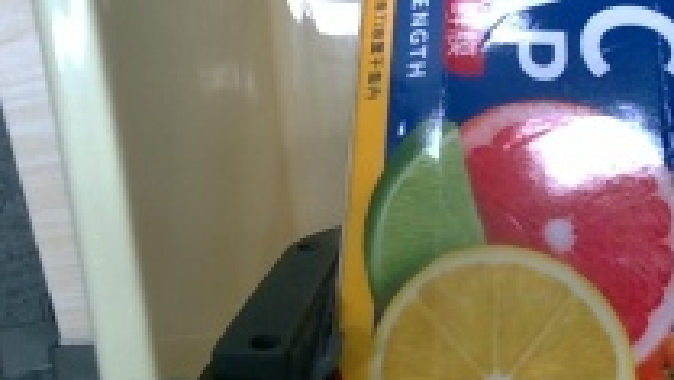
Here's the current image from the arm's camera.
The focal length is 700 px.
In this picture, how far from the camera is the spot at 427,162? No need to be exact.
3 inches
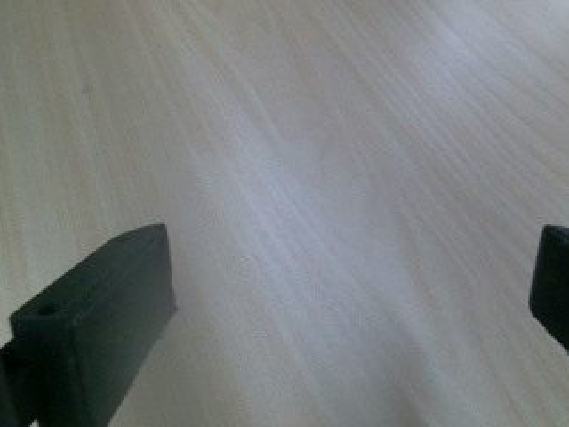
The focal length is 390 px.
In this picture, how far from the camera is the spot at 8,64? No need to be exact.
9 inches
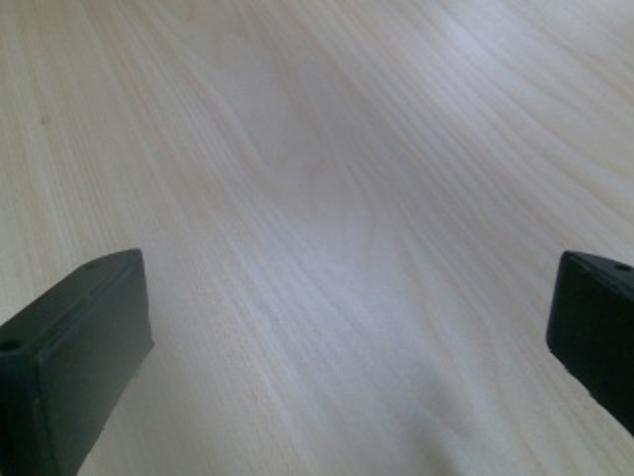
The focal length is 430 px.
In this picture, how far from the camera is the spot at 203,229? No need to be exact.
7 inches
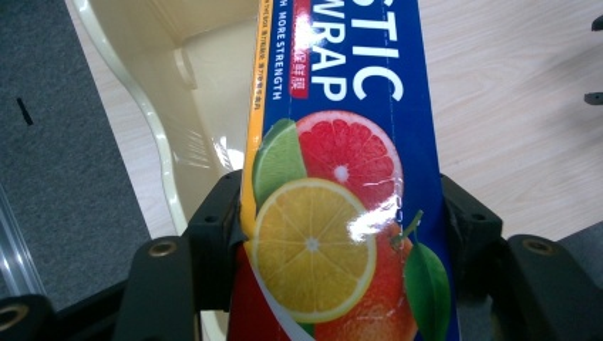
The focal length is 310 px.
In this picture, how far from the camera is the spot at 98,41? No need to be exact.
8 inches
